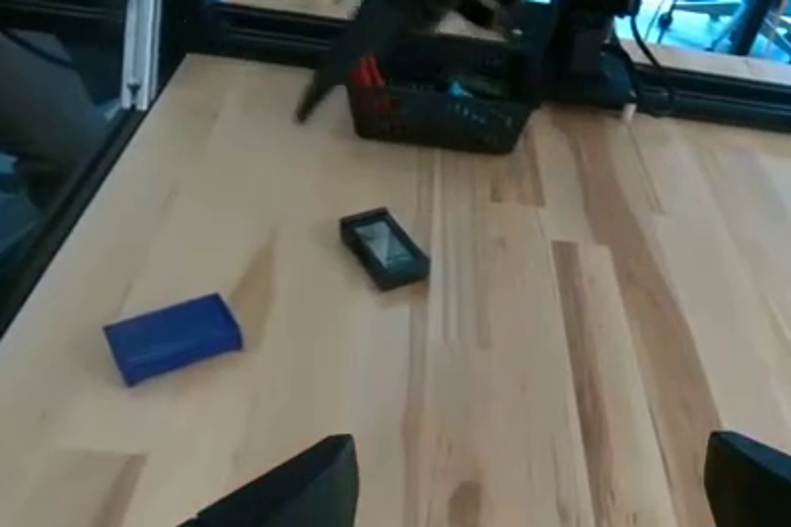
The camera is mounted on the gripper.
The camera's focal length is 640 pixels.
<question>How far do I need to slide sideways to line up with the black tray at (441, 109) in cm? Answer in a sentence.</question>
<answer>The left/right gap between the gripper fingers and the black tray at (441, 109) measures 4.6 centimetres left.</answer>
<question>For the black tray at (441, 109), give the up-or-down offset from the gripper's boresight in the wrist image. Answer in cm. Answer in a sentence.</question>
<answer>To line the gripper up with the black tray at (441, 109) in its own frame, it must move 5.3 centimetres up.</answer>
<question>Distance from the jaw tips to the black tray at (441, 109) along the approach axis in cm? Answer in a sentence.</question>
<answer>Projected onto the approach axis, the distance from the fingertips to the black tray at (441, 109) comes to 43.9 centimetres.</answer>
